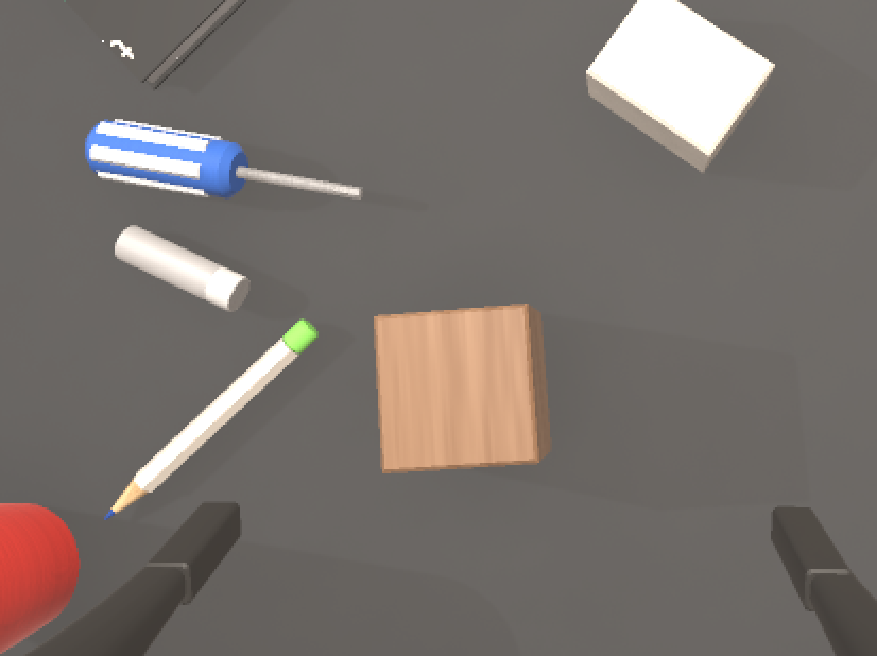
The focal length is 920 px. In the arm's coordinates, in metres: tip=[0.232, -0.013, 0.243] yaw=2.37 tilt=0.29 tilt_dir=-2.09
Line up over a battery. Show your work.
Battery: pixel (181, 268)
Going straight down, the gripper lands at: (565, 447)
Offset right in the image ≈ -0.143 m
Offset up in the image ≈ 0.065 m
Image right, in the arm's axes = (cos(yaw), sin(yaw)) = (cos(2.37), sin(2.37)) = (-0.717, 0.697)
Image up, in the arm's axes = (-sin(yaw), cos(yaw)) = (-0.697, -0.717)
Move = offset right · image right + offset up · image up = -0.143 · (-0.717, 0.697) + 0.065 · (-0.697, -0.717) = (0.057, -0.146) m
Goal = tip + move = (0.232, -0.013) + (0.057, -0.146) = (0.289, -0.159) m
Length of the move = √(0.057² + (-0.146)²) = 0.157 m
Lined up already (within 0.02 m)? 0.157 ≥ 0.02, so no
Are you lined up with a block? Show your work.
Block: pixel (461, 389)
Going straight down, the gripper lands at: (565, 447)
Offset right in the image ≈ -0.030 m
Offset up in the image ≈ 0.022 m
Image right, in the arm's axes = (cos(yaw), sin(yaw)) = (cos(2.37), sin(2.37)) = (-0.717, 0.697)
Image up, in the arm's axes = (-sin(yaw), cos(yaw)) = (-0.697, -0.717)
Move = offset right · image right + offset up · image up = -0.030 · (-0.717, 0.697) + 0.022 · (-0.697, -0.717) = (0.006, -0.037) m
Goal = tip + move = (0.232, -0.013) + (0.006, -0.037) = (0.238, -0.050) m
Length of the move = √(0.006² + (-0.037)²) = 0.037 m
Lined up (within 0.02 m)? 0.037 ≥ 0.02, so no
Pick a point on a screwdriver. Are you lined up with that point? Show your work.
Screwdriver: pixel (183, 162)
Going straight down, the gripper lands at: (565, 447)
Offset right in the image ≈ -0.140 m
Offset up in the image ≈ 0.104 m
Image right, in the arm's axes = (cos(yaw), sin(yaw)) = (cos(2.37), sin(2.37)) = (-0.717, 0.697)
Image up, in the arm's axes = (-sin(yaw), cos(yaw)) = (-0.697, -0.717)
Move = offset right · image right + offset up · image up = -0.140 · (-0.717, 0.697) + 0.104 · (-0.697, -0.717) = (0.028, -0.172) m
Goal = tip + move = (0.232, -0.013) + (0.028, -0.172) = (0.260, -0.185) m
Length of the move = √(0.028² + (-0.172)²) = 0.174 m
Lined up (within 0.02 m)? 0.174 ≥ 0.02, so no
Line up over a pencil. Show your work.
Pencil: pixel (217, 415)
Going straight down, the gripper lands at: (565, 447)
Offset right in the image ≈ -0.129 m
Offset up in the image ≈ 0.011 m
Image right, in the arm's axes = (cos(yaw), sin(yaw)) = (cos(2.37), sin(2.37)) = (-0.717, 0.697)
Image up, in the arm's axes = (-sin(yaw), cos(yaw)) = (-0.697, -0.717)
Move = offset right · image right + offset up · image up = -0.129 · (-0.717, 0.697) + 0.011 · (-0.697, -0.717) = (0.085, -0.098) m
Goal = tip + move = (0.232, -0.013) + (0.085, -0.098) = (0.317, -0.111) m
Length of the move = √(0.085² + (-0.098)²) = 0.130 m
Lined up already (within 0.02 m)? 0.130 ≥ 0.02, so no
